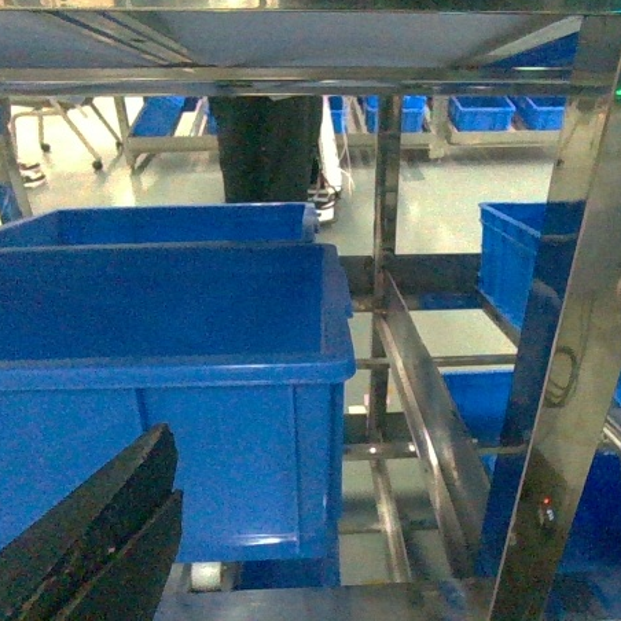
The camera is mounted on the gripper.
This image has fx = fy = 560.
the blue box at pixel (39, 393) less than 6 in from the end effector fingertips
nope
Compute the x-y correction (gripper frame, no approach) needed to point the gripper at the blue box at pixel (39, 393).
8.3 in to the left; 6.2 in down
